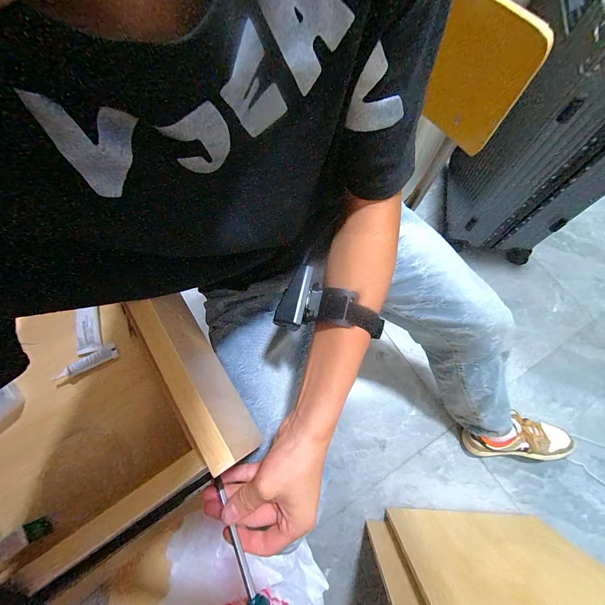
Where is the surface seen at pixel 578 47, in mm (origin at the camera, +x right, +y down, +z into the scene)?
(473, -437, 501)

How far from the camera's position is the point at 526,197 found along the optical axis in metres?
0.720

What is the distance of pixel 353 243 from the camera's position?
290 millimetres

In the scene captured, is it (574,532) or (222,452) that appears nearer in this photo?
(222,452)

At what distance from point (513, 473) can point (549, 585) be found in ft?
0.941

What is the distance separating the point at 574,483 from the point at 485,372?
0.509 meters

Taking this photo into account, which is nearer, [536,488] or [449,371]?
[449,371]

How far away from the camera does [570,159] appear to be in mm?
609

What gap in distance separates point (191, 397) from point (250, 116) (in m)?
0.197

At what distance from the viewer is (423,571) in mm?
560

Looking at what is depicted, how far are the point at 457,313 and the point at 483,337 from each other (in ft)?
0.252

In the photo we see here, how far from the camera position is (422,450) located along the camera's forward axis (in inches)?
32.70

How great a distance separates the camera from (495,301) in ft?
1.712

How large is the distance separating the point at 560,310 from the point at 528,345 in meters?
0.180

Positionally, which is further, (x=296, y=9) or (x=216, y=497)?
(x=216, y=497)

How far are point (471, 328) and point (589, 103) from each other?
43.1cm

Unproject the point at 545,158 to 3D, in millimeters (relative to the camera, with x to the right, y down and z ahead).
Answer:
(519, -307, 624)

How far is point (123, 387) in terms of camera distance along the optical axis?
329 mm

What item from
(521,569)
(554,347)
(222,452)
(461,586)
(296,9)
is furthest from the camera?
(554,347)

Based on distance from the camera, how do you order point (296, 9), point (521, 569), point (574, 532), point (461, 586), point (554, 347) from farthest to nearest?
point (554, 347), point (574, 532), point (521, 569), point (461, 586), point (296, 9)

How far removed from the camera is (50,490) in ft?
0.957

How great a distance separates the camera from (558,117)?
0.559m

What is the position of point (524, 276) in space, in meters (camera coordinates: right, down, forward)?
(0.741, -0.086, 0.975)
